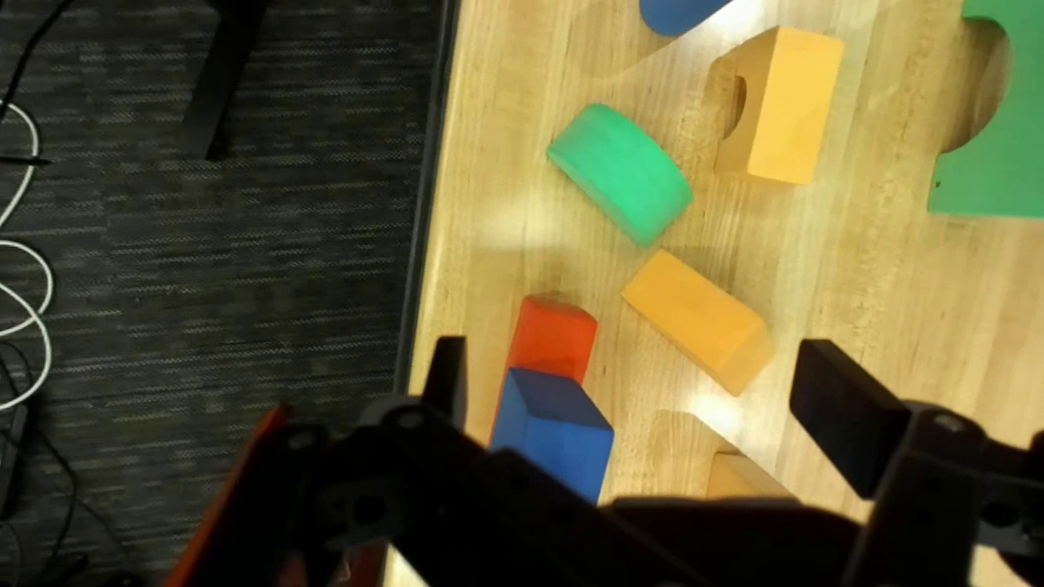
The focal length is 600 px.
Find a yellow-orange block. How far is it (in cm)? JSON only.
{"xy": [740, 479], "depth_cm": 34.7}
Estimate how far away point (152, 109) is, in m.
1.13
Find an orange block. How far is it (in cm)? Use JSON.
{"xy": [712, 327], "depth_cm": 31.8}
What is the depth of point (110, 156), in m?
1.14
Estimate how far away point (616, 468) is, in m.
0.37
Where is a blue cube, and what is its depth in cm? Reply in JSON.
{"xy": [552, 425], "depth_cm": 24.1}
